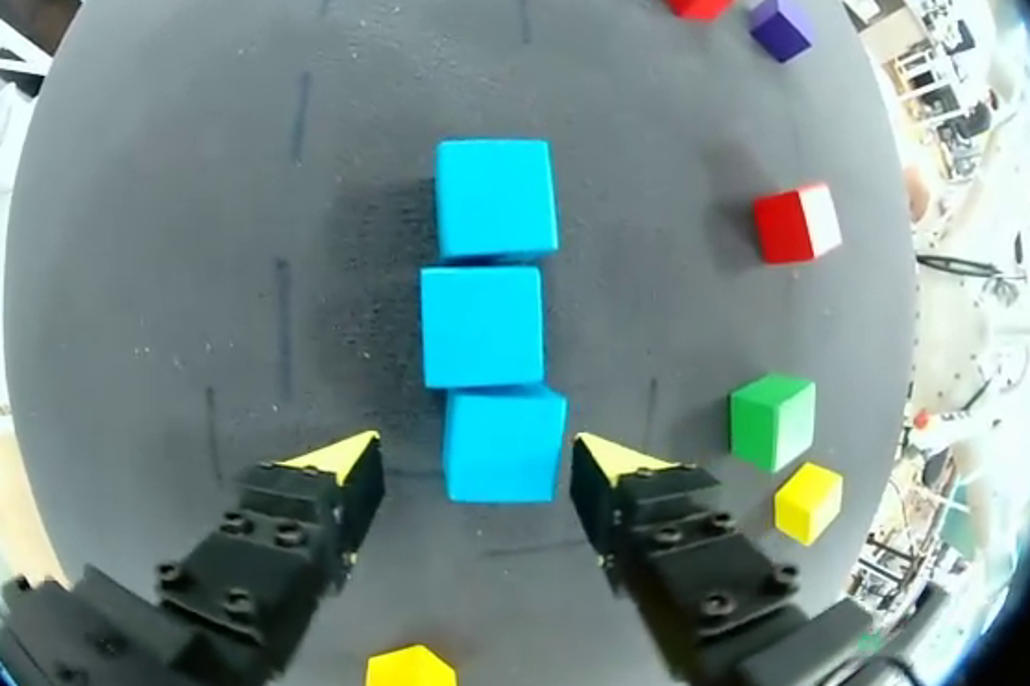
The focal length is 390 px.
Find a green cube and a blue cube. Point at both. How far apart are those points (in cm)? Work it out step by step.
Green cube: pixel (773, 409), depth ≈ 11.0 cm
Blue cube: pixel (498, 202), depth ≈ 9.6 cm
Offset in the image plane ≈ 12.5 cm
Depth offset = 11.0 − 9.6 = 1.4 cm
Straight-line distance = √(offset in the image plane² + depth offset²) = √(12.5² + 1.4²) = 12.6 cm
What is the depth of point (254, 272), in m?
0.116
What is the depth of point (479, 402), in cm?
9.2
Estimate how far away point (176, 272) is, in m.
0.111
